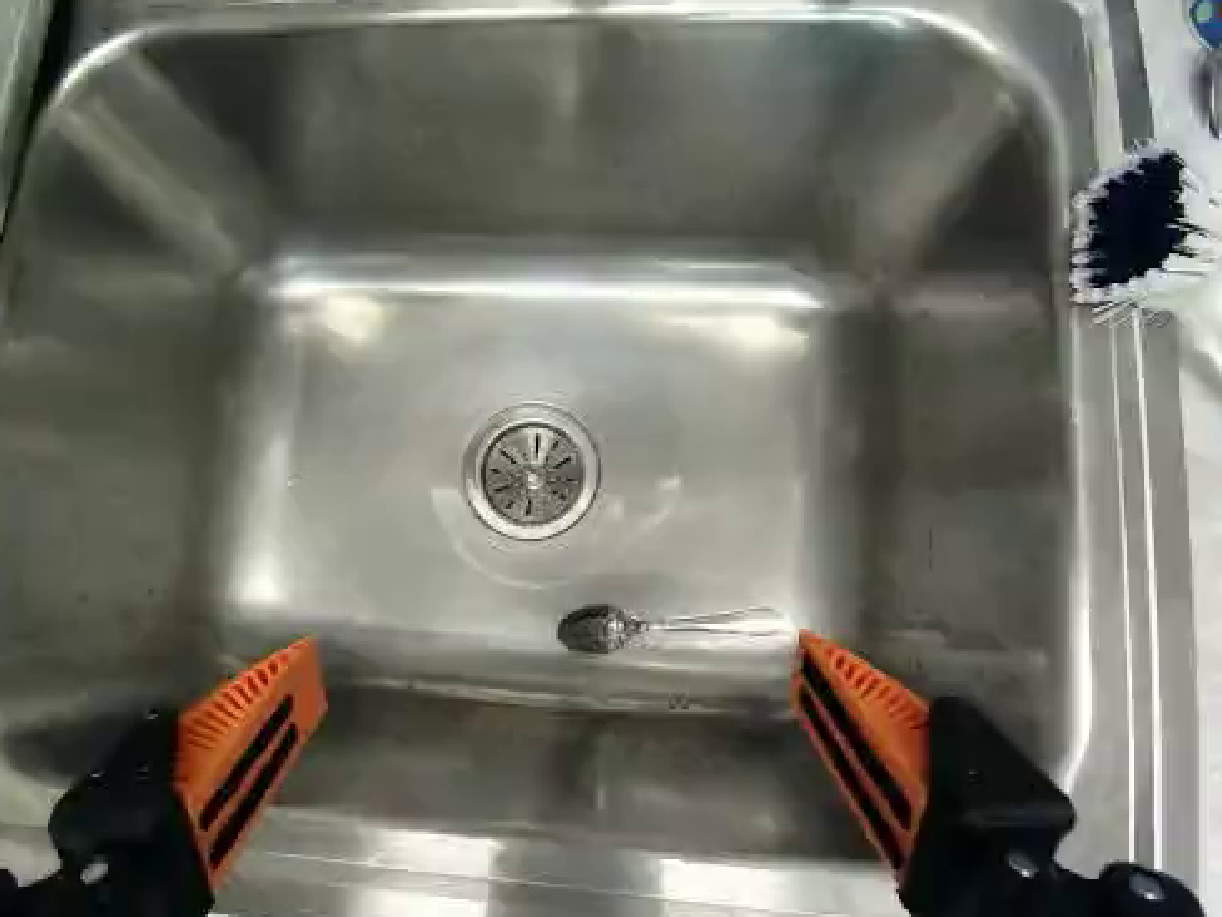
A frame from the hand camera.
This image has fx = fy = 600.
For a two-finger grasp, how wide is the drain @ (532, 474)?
about 0.106 meters

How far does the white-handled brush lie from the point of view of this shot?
about 0.223 meters

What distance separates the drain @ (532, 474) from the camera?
about 0.474 meters

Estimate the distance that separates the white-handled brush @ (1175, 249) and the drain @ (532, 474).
about 0.365 meters

